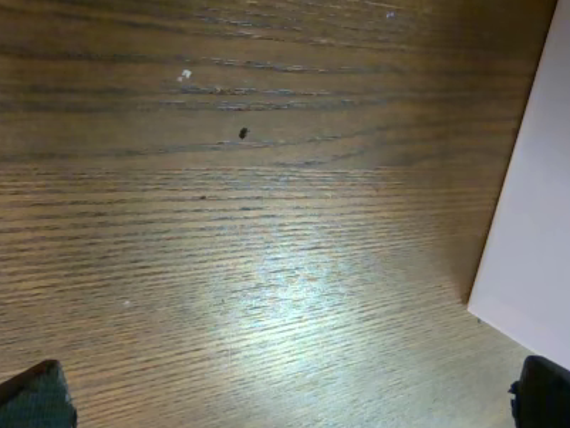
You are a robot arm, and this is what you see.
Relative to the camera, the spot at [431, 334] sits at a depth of 20.7 centimetres.
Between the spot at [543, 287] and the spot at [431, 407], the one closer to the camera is the spot at [543, 287].
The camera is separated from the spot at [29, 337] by 11.3 centimetres.
